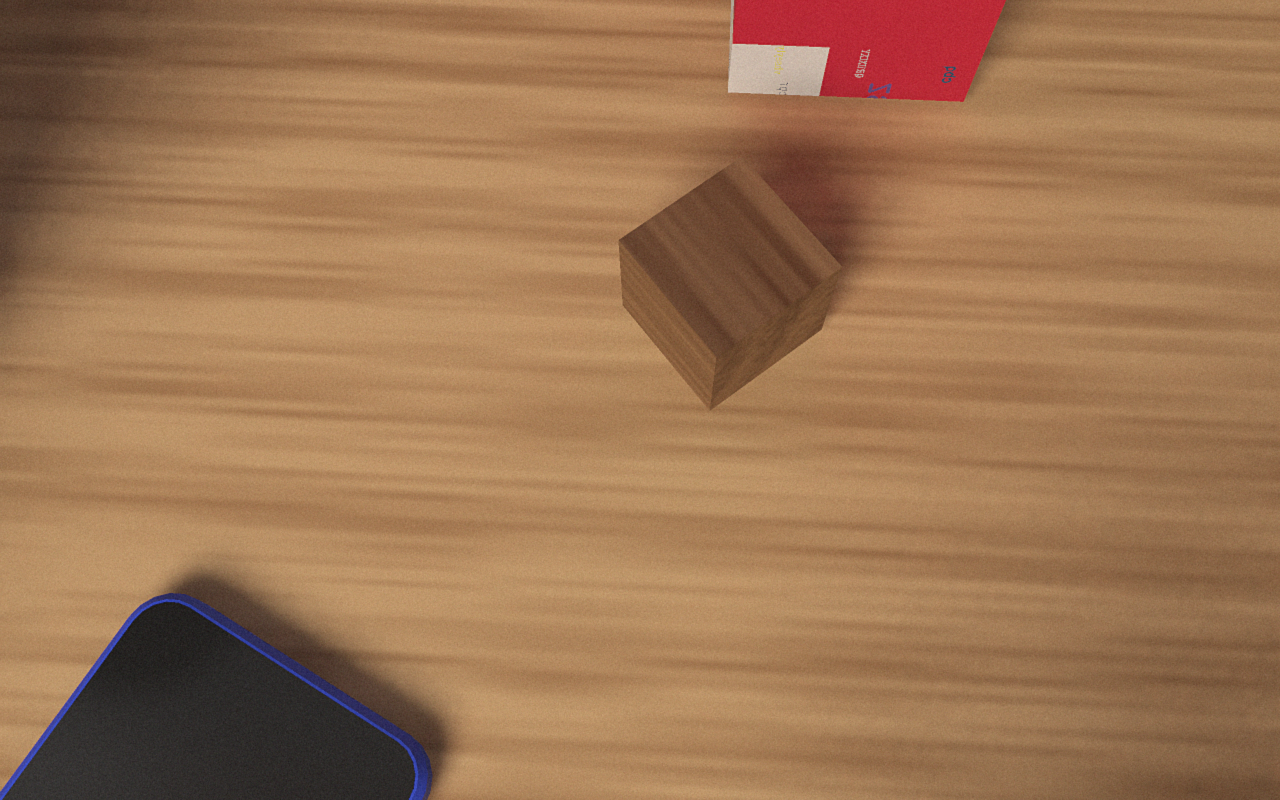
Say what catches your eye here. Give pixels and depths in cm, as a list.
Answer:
- cube (726, 281): 23.5 cm

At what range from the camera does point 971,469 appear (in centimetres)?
25.4

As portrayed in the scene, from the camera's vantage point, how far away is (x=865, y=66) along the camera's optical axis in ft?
0.894

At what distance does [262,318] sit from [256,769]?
97 millimetres

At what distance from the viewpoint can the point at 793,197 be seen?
276 mm

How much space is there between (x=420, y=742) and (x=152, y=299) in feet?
0.380

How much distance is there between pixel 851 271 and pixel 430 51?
114 millimetres

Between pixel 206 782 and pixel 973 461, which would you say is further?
pixel 973 461

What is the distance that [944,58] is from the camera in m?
0.268

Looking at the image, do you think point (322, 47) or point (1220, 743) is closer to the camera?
point (1220, 743)

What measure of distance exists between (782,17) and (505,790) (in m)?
0.168

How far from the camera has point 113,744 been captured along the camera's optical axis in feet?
0.752

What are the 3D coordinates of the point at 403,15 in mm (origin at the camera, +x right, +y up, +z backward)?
(-58, 94, -295)

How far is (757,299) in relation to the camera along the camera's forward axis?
23.4cm

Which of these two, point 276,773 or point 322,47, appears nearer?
point 276,773

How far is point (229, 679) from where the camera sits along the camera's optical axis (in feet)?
0.765

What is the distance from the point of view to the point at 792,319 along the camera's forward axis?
243mm

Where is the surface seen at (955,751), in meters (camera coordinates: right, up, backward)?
(0.061, -0.068, -0.235)
